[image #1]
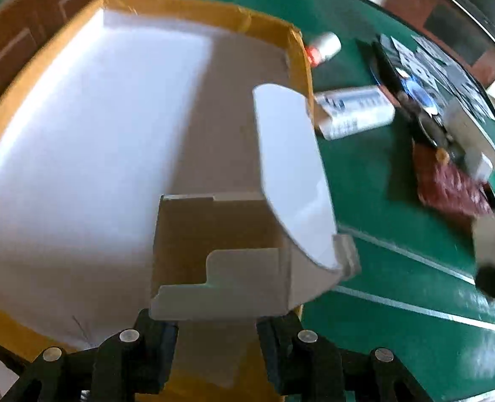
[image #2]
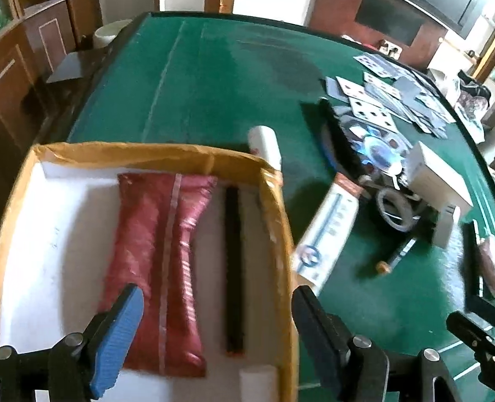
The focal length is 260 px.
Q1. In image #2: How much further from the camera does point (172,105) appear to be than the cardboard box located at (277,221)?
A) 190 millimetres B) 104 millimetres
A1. B)

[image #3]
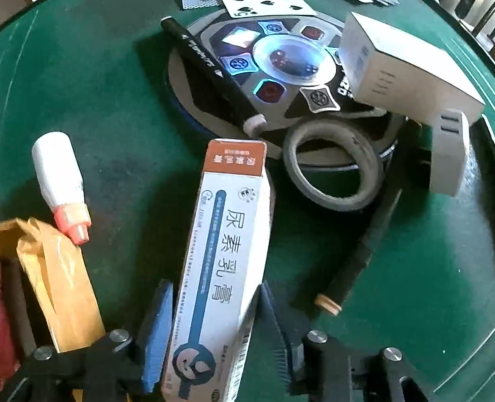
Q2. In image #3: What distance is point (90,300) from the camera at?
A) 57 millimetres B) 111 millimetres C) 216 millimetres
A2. B)

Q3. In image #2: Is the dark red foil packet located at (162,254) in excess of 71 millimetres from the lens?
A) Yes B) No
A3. A)

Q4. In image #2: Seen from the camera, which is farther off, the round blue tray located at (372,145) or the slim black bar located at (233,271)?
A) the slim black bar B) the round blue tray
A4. B)

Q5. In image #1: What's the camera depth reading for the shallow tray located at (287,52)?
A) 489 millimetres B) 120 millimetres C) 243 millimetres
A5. C)

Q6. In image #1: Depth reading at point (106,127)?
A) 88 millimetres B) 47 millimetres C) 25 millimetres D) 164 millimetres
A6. D)

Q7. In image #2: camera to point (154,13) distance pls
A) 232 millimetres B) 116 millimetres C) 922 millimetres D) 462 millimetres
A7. D)

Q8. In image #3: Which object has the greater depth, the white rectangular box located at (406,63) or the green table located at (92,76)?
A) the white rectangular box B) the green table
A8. B)

